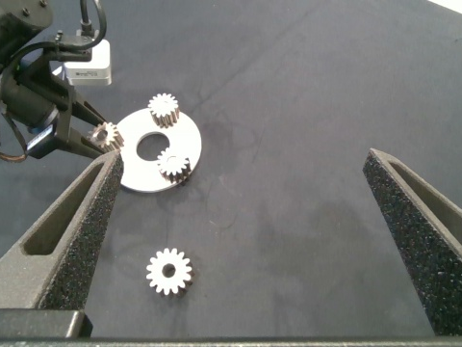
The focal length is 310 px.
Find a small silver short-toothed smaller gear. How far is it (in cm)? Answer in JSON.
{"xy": [163, 104], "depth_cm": 44.7}
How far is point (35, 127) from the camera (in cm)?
32.0
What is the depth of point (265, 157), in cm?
43.7
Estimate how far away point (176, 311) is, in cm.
35.4
